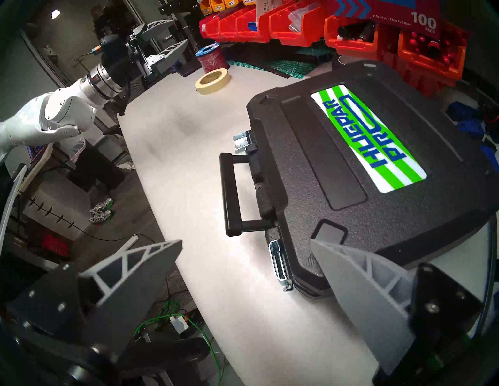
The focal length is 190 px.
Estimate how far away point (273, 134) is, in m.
0.205
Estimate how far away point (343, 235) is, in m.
0.128
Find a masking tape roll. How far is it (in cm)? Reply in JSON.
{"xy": [212, 86], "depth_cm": 55.2}
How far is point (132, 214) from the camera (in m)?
1.781
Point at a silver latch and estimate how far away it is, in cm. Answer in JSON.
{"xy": [276, 249], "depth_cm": 16.8}
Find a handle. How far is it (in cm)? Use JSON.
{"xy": [234, 225], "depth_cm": 19.0}
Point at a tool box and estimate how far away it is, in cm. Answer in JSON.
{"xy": [357, 161], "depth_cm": 15.4}
